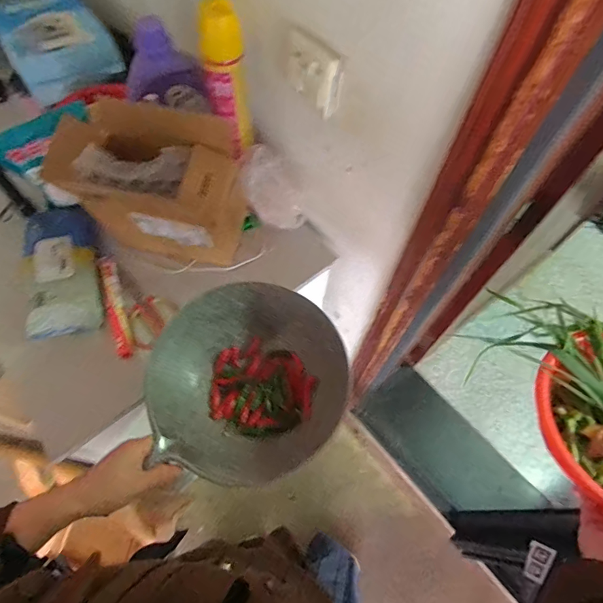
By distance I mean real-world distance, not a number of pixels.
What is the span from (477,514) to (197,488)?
0.859 m

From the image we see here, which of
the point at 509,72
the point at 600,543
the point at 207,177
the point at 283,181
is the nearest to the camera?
the point at 509,72

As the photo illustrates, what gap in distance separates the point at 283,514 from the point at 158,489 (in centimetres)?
40.5

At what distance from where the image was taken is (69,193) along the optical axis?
723mm

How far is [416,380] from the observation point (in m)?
1.412

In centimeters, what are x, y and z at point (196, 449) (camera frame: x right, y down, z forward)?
(-12.7, 17.8, 48.3)

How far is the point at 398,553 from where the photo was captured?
124.4 centimetres

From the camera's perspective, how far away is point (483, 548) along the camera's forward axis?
1.157 m

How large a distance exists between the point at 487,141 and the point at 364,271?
39.0 cm

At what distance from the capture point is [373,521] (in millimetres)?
1293

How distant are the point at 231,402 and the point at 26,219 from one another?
588 mm

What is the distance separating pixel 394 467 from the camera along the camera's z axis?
4.434 feet

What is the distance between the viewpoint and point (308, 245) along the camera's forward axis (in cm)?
80.9

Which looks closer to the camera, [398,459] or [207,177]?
[207,177]

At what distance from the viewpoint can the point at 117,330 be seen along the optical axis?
0.690m

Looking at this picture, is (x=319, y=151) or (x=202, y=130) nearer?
(x=319, y=151)

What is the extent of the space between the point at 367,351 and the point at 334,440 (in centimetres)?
54.2

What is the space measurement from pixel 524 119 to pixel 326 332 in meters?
0.293

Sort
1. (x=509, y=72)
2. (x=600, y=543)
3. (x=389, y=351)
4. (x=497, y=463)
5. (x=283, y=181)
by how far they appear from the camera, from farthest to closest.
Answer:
(x=497, y=463), (x=389, y=351), (x=283, y=181), (x=600, y=543), (x=509, y=72)

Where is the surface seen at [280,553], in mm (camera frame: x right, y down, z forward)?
(-25, 293, 466)

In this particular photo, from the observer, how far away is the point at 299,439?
0.479m

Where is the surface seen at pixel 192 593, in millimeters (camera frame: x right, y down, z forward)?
(-71, 191, 258)

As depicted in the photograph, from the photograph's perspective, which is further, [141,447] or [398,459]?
[398,459]
